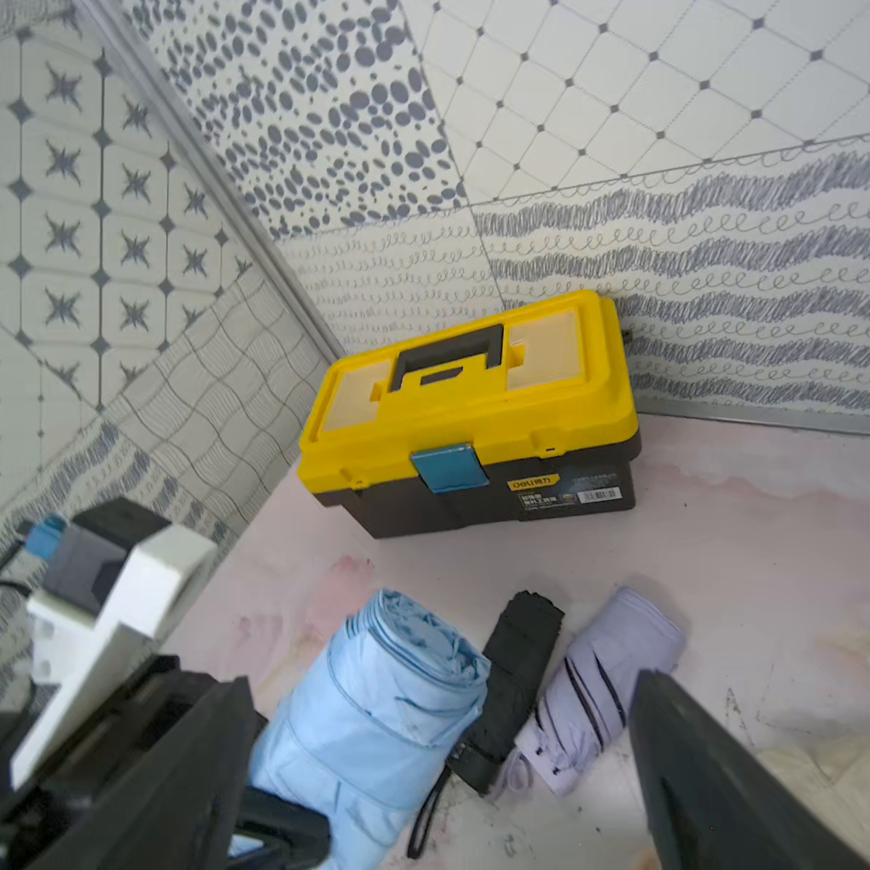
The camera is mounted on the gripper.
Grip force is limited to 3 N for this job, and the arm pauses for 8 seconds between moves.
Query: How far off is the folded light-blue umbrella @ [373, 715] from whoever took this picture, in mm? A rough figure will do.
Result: about 174 mm
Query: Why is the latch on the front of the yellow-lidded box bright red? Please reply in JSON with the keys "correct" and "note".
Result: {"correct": false, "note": "The latch on the front is blue, not red."}
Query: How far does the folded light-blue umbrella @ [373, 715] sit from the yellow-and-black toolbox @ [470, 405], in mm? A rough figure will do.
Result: about 316 mm
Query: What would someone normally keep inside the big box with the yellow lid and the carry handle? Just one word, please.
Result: Tools
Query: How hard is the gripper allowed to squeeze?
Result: Up to 3 N
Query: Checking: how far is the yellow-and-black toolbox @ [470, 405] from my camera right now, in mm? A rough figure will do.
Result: about 464 mm
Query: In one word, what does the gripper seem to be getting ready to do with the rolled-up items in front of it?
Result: Grasping
